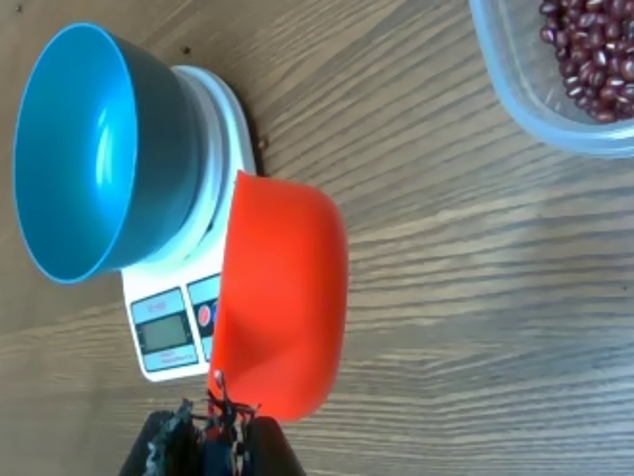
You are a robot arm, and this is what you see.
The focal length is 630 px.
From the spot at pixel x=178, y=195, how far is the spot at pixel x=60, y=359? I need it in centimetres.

30.7 cm

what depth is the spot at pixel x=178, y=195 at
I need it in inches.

14.6 in

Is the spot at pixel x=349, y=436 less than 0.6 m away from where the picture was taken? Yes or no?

Yes

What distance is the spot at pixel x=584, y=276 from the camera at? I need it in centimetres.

28.6 cm

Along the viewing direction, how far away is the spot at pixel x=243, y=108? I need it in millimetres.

425 mm

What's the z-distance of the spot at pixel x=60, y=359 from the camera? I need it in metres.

0.586 m

